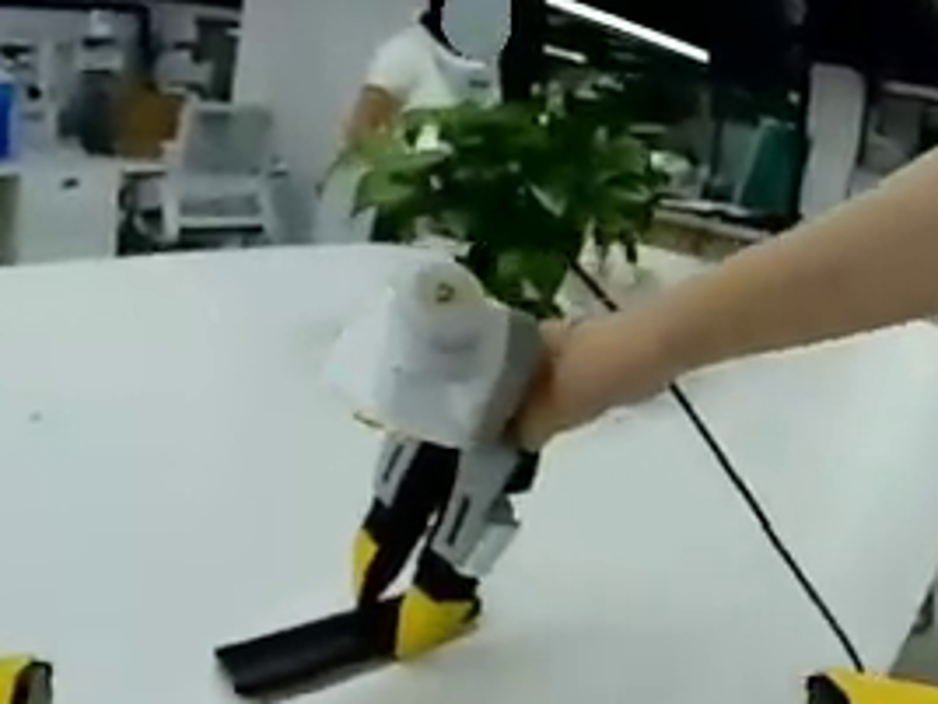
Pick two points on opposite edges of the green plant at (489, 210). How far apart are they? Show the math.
Real size ≈ 31.4 cm
Endpoints: (389, 229), (658, 180)
Apparent size = √((658 − 389)² + (229 − 180)²) = 273 px
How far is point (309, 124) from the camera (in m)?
3.106
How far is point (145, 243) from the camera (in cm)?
277.3
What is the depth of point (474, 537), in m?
0.332
